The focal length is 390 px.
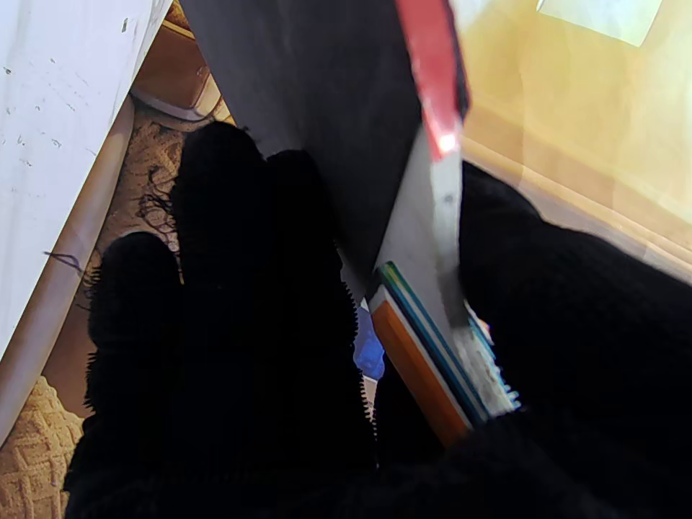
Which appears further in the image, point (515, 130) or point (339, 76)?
point (515, 130)

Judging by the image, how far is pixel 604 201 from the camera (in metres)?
0.569

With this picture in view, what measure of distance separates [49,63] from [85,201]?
0.216 meters

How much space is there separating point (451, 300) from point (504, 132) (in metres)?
0.530

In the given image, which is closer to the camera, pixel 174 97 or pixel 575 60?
pixel 174 97

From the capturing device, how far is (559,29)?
1.811ft

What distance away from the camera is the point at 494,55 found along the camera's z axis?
53.8 cm

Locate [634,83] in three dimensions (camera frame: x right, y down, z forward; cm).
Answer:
(40.2, -24.5, 57.1)

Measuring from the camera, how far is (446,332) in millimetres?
84

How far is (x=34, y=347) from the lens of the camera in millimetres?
442

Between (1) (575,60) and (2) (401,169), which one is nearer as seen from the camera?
(2) (401,169)

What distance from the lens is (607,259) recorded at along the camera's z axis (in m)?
0.064

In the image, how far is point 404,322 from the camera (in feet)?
0.302

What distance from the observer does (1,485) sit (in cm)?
46.3

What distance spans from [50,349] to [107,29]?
38.2 centimetres

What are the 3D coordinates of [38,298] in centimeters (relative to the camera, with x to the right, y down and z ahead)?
(-35.8, 4.5, 43.3)

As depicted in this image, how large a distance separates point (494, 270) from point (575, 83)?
615 mm

